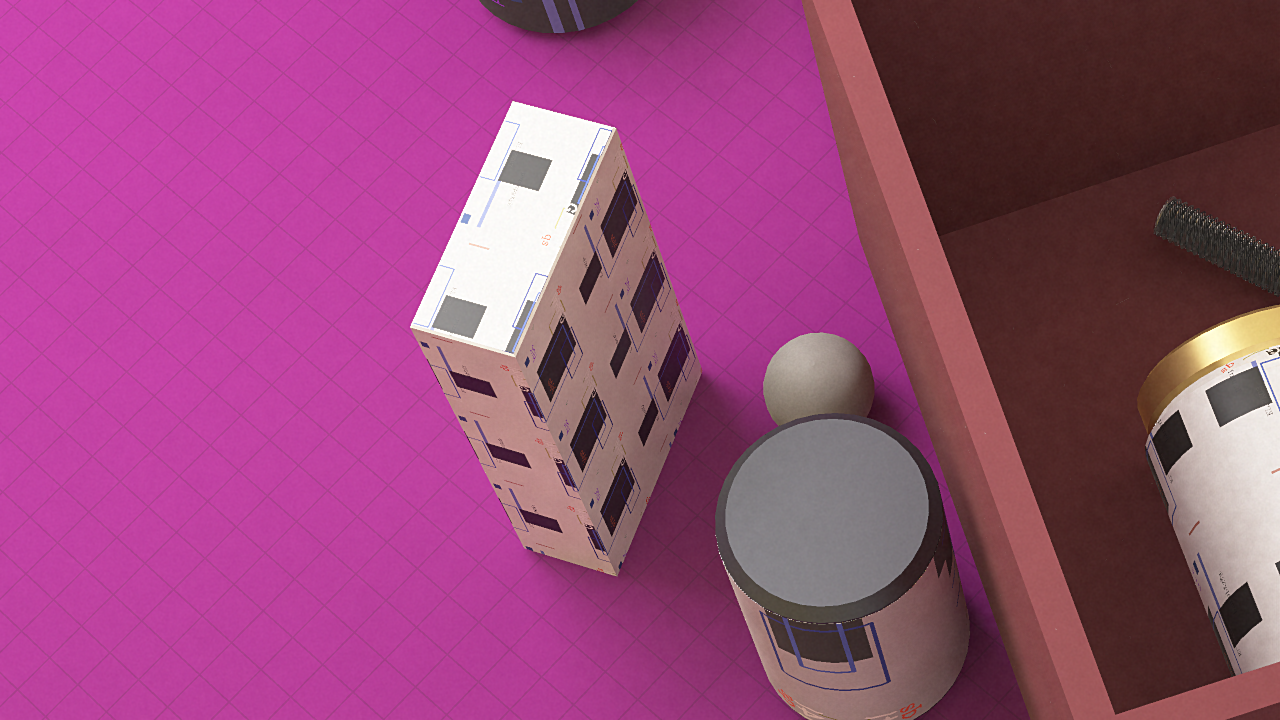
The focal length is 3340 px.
1. How far into the scene is the ball at <818, 379>, counting from the camera in m? Tell me briefly.
It's 1.18m away.
2. How far is the can at <844, 569> to the ball at <818, 379> in m? Tell me briefly.
Looks like 0.13m.
3. is the can at <844, 569> nearer to camera compared to the point at <690, 31>
(yes/no)
Yes.
4. I'd like to know the distance between the box at <561, 337> and the point at <501, 487>. (Unit: m) Tell me briefly.
My estimate is 0.10m.
5. what is distance of the box at <561, 337> to the camera
(Unit: m) Tell me briefly.
About 1.08m.
